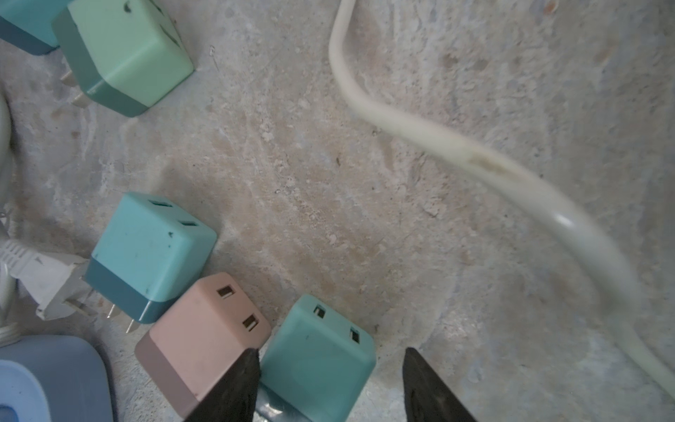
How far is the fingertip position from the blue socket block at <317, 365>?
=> Around 0.5 centimetres, I'd say.
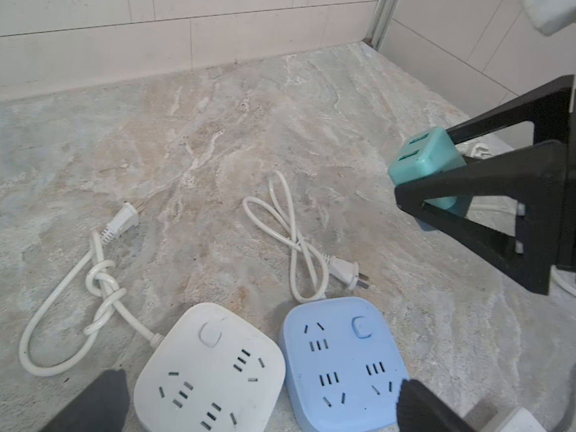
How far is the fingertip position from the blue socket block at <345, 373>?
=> Around 20.6 centimetres, I'd say.
